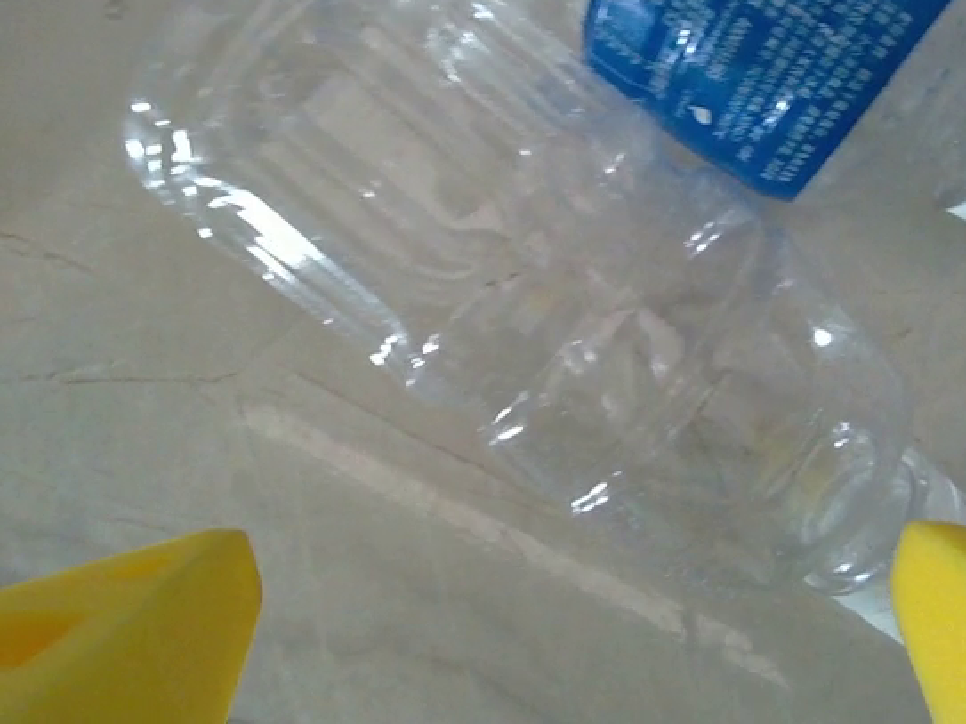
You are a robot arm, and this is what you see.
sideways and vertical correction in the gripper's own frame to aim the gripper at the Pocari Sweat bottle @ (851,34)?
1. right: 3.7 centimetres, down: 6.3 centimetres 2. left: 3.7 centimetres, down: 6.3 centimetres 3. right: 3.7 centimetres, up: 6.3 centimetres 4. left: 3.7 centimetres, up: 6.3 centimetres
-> 3. right: 3.7 centimetres, up: 6.3 centimetres
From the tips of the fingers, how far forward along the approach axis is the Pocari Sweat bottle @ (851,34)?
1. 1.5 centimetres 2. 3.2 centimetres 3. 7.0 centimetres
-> 2. 3.2 centimetres
